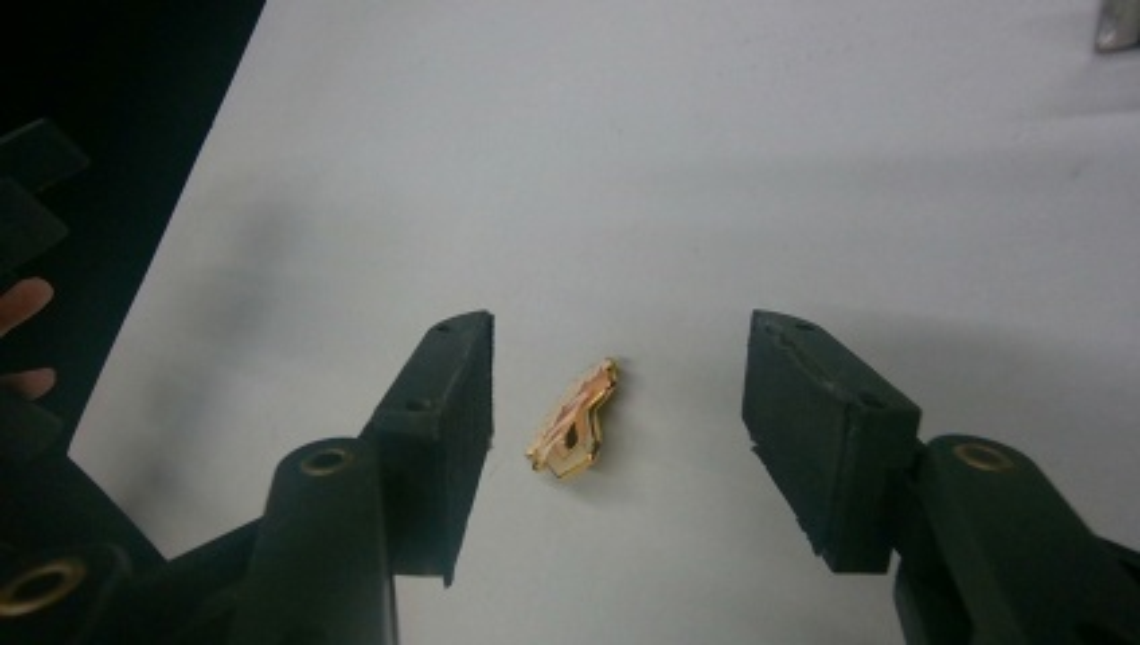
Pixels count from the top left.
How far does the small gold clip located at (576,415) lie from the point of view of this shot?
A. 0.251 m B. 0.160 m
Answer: B. 0.160 m
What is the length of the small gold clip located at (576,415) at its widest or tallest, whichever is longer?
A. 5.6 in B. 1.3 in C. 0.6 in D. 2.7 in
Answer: B. 1.3 in
